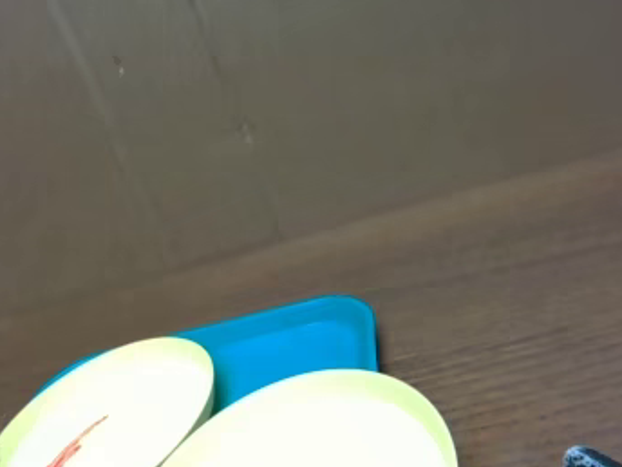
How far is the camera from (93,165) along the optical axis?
63.9cm

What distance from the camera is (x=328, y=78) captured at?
1.877 feet

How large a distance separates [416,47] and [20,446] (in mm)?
479

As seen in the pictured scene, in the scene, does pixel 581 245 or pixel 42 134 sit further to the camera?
pixel 42 134

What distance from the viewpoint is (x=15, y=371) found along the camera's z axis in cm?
59.0

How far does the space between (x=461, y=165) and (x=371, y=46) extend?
0.145 m

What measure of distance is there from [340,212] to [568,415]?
1.135 feet

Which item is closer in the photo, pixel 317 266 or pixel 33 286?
pixel 317 266

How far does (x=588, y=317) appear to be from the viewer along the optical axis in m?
0.385

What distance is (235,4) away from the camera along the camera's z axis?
0.555m

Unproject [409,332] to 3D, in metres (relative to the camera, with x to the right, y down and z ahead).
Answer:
(0.071, 0.073, 0.432)

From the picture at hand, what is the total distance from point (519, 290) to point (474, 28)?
24.8cm

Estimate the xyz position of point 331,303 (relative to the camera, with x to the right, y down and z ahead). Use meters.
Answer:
(0.016, 0.057, 0.478)

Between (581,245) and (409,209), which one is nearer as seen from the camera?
(581,245)

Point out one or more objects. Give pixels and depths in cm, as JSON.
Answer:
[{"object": "cardboard wall", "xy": [245, 85], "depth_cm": 58.5}]

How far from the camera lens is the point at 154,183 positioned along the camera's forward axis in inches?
25.12

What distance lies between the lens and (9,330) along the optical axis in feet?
2.298

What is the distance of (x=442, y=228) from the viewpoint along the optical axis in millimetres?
560
